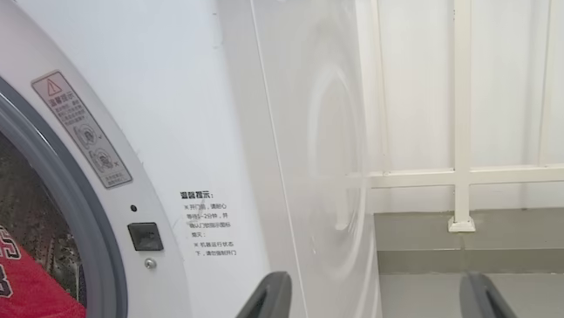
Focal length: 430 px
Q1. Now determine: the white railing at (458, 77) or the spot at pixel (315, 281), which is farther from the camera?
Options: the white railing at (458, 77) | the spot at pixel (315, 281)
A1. the white railing at (458, 77)

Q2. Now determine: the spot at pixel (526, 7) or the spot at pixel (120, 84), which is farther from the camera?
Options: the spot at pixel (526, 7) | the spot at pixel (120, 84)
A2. the spot at pixel (526, 7)

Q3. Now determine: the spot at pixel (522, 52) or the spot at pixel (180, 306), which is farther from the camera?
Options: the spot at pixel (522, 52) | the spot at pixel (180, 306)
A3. the spot at pixel (522, 52)

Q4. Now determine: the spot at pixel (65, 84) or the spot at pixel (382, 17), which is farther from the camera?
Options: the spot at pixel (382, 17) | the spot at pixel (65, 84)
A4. the spot at pixel (382, 17)

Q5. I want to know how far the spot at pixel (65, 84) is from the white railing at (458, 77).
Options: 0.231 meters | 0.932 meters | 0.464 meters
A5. 0.932 meters

